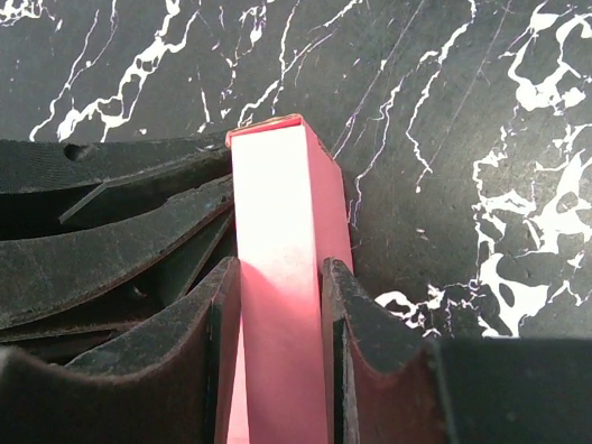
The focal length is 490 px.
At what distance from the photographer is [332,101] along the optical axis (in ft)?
0.74

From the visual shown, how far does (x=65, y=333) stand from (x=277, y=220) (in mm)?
66

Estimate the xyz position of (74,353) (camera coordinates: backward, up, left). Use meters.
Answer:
(-0.141, -0.038, 0.064)

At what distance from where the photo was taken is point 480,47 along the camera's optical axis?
0.20m

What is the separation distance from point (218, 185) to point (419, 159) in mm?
93

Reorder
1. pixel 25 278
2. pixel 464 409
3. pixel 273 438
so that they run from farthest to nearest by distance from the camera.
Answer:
pixel 273 438 → pixel 25 278 → pixel 464 409

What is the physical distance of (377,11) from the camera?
21.9 centimetres

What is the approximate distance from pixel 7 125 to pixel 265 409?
0.27 metres

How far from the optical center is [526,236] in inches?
7.56

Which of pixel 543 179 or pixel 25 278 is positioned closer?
pixel 25 278

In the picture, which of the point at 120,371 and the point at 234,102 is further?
the point at 234,102

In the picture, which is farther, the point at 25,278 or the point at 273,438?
the point at 273,438

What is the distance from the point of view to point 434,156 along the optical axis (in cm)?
20.7

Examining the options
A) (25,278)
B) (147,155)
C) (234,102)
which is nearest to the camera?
(25,278)

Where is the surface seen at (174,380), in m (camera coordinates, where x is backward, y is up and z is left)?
(-0.066, -0.021, 0.016)

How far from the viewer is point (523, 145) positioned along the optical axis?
0.634ft

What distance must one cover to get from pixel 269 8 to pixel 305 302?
16.4cm

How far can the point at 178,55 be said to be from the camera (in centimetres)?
26.1

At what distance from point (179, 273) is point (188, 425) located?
0.11 metres

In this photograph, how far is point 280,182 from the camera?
14.7 cm

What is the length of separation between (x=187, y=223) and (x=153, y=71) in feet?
0.48

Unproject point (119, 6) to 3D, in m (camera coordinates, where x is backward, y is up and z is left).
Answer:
(-0.279, 0.125, 0.102)

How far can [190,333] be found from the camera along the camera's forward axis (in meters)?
0.09
